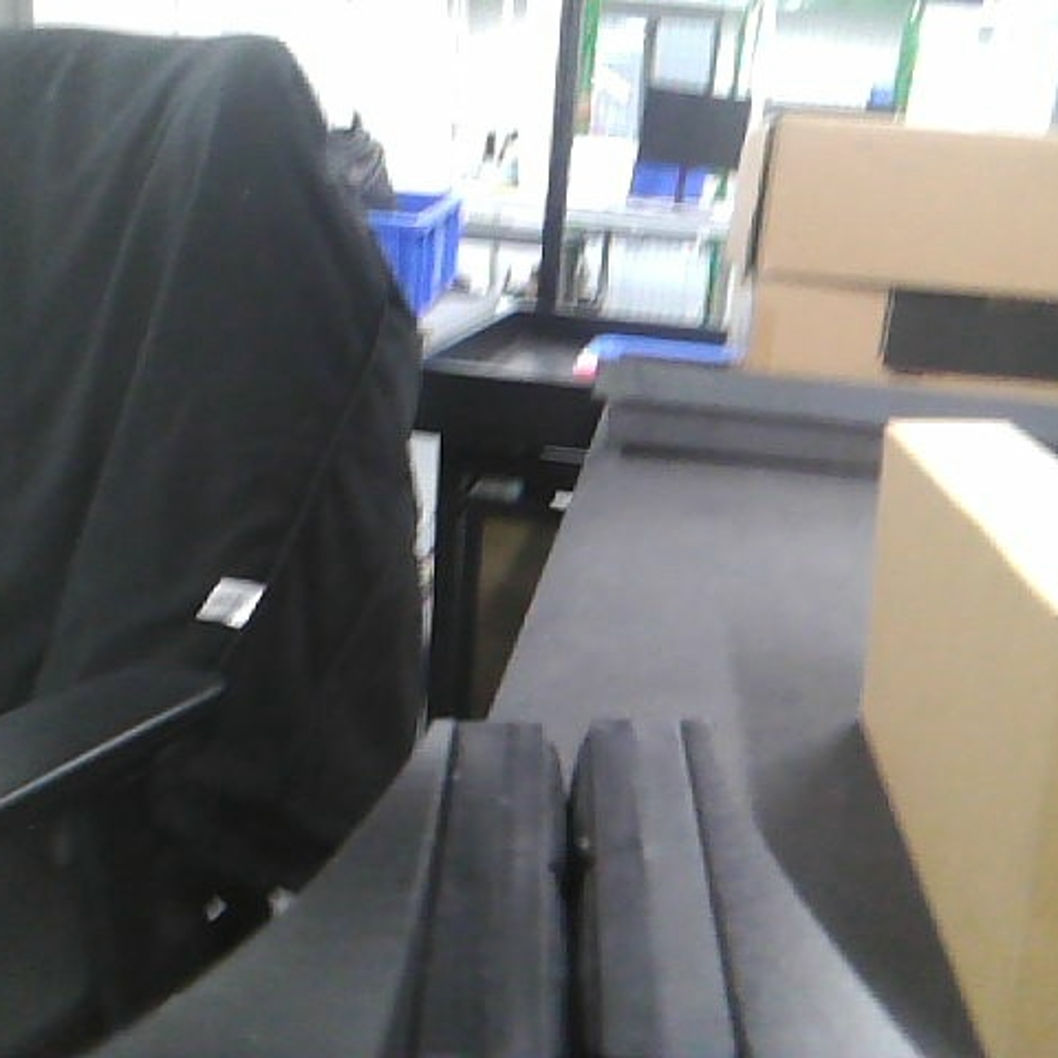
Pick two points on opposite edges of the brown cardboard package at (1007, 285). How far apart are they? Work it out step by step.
Actual size ≈ 21.5 cm
Edge pixels: (999, 392), (1019, 137)
Apparent size = √((1019 − 999)² + (392 − 137)²) = 256 px
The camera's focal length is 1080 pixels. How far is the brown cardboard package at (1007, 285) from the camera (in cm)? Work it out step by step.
Depth = focal length × actual size / apparent size = 1080 × 21.5 / 256 = 90.7 cm
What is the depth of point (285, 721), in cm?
83.4
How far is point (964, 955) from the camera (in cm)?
35.5
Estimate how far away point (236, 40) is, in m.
0.84
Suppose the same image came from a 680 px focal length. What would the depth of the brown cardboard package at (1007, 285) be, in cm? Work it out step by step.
Depth = focal length × actual size / apparent size = 680 × 21.5 / 256 = 57.1 cm
